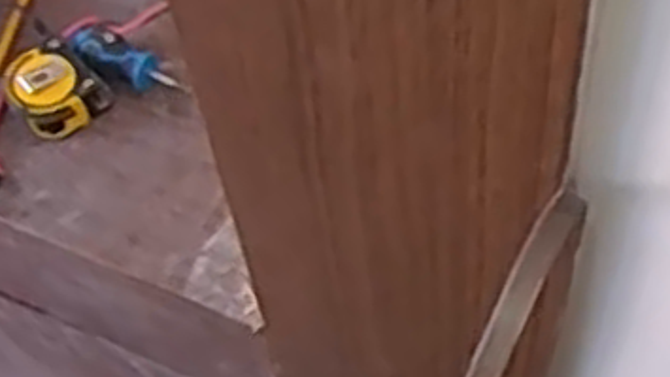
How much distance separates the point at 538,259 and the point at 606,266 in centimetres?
11.9

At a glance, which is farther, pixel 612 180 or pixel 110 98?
pixel 110 98

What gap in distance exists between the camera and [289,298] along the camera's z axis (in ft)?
2.587

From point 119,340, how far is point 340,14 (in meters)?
0.603

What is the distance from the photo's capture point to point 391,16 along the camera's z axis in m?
0.483

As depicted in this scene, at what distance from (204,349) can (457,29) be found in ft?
1.798

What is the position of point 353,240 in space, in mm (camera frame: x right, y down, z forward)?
(10, 28, 664)

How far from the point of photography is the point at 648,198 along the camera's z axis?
0.526m

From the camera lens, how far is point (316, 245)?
695 millimetres

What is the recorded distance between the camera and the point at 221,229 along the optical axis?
89.4 cm

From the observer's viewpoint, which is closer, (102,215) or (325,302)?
(325,302)

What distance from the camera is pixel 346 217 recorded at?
0.642 meters

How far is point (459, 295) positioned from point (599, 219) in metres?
0.118

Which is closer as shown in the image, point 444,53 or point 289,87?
point 444,53

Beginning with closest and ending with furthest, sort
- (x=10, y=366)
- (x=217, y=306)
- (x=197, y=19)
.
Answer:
(x=197, y=19), (x=217, y=306), (x=10, y=366)

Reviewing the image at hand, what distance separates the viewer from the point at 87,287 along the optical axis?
95.7 cm

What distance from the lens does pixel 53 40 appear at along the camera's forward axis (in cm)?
96.9

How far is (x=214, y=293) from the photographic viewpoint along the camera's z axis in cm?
87.7

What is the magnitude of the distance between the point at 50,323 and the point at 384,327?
1.483ft

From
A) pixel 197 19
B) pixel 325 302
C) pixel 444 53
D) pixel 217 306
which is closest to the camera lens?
pixel 444 53

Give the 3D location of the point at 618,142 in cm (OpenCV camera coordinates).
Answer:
(11.7, -1.9, 50.4)

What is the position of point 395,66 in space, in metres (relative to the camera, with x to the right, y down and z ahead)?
(0.025, -0.050, 0.510)

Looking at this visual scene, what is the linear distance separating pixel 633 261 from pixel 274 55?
19.3 centimetres
